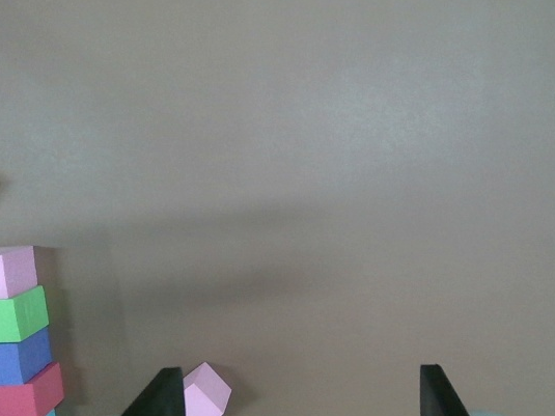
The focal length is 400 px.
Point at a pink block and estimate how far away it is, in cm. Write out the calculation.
Location: (15, 261)
Edges: (16, 247), (16, 295)
Span in pixels = 295 - 247 = 48 px
Actual span: about 6.4 cm
Distance from the camera = focal length * actual span / span in pixels = 400 * 6.4 / 48 = 53.3 cm
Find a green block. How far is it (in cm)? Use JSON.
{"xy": [22, 315], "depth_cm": 52.8}
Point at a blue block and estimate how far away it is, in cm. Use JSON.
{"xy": [20, 360], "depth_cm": 52.9}
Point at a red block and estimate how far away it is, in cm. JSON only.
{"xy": [22, 405], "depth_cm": 53.6}
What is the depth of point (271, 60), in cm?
53.8
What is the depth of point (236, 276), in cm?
58.7
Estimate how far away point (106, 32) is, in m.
0.527
